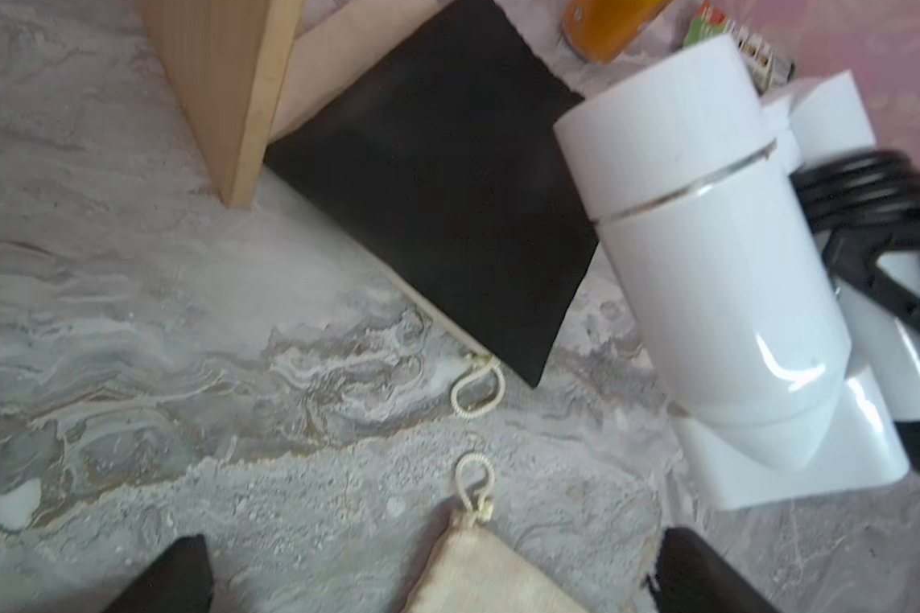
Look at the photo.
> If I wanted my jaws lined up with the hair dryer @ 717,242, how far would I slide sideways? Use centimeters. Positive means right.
+9.2
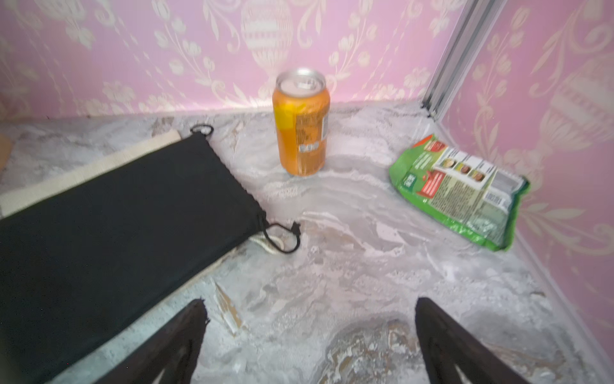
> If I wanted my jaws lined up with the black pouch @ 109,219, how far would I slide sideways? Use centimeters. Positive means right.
-22.5
